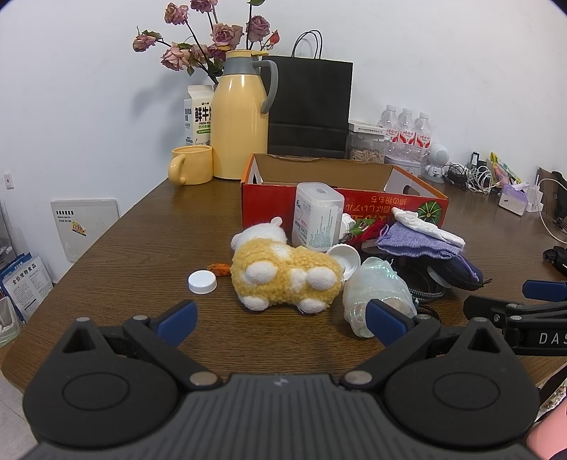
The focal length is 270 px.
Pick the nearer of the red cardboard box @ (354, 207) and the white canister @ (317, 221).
the white canister
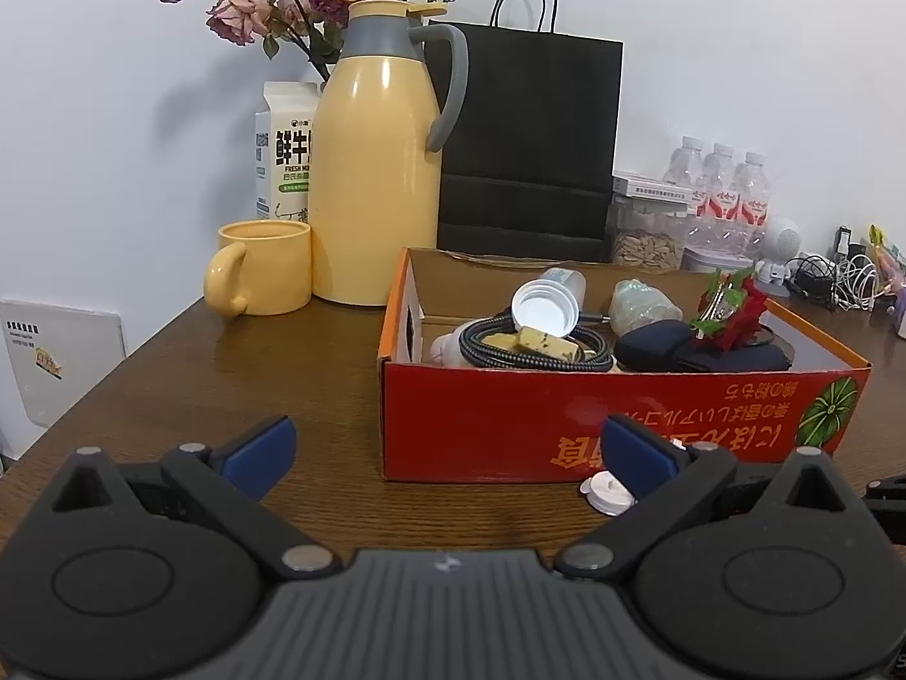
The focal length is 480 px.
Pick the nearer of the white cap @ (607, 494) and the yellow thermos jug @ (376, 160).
the white cap
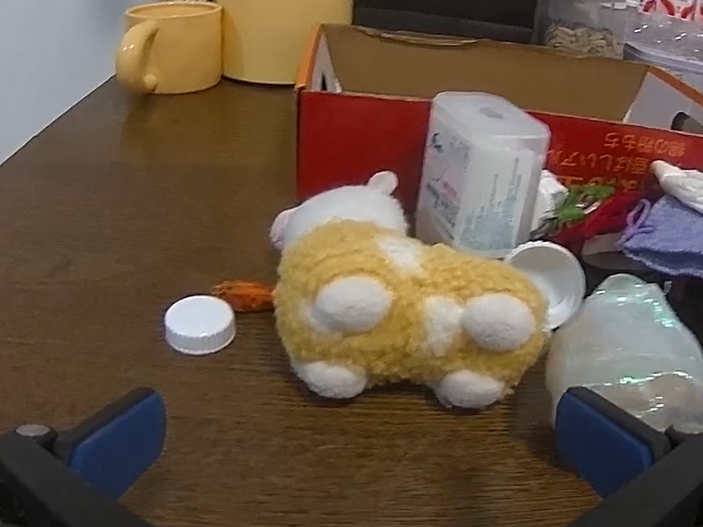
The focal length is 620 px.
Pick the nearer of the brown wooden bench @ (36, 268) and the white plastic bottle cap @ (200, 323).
the white plastic bottle cap
